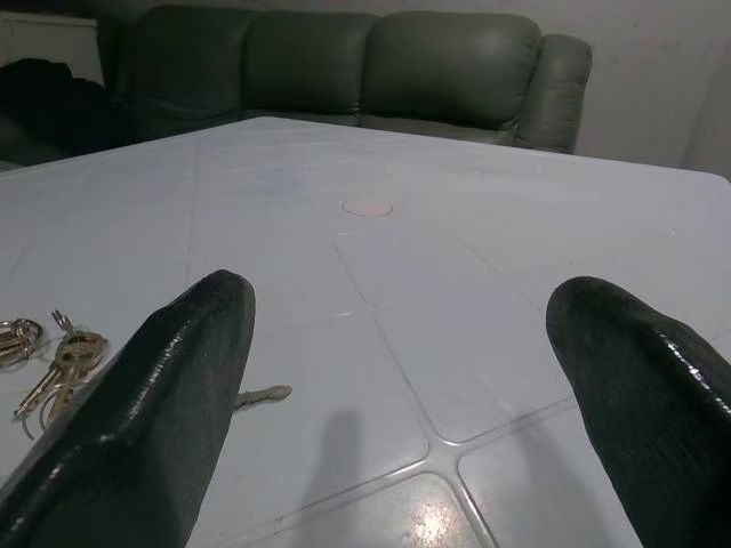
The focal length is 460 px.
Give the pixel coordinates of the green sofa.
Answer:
[344, 69]

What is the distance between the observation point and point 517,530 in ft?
0.521

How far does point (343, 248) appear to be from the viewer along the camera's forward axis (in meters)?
0.360

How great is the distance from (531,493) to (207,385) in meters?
0.147

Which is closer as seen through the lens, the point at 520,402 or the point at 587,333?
the point at 587,333

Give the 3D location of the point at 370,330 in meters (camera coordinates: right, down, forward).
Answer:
(0.003, 0.034, 0.261)

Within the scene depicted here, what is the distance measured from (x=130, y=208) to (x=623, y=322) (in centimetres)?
42.3

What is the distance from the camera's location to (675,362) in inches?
2.60

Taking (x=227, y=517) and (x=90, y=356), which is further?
(x=90, y=356)

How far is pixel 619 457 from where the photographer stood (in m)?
0.077

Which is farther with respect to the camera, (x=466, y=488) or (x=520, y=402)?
(x=520, y=402)

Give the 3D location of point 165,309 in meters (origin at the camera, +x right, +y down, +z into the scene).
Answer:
(-0.033, 0.007, 0.076)

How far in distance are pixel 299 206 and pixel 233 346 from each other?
0.364 meters

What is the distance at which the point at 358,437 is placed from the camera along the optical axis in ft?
0.629

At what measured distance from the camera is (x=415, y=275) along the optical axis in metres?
0.324

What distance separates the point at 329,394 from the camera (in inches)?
8.38

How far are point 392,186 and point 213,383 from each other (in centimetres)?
45.6

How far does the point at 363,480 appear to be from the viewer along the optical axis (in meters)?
0.174
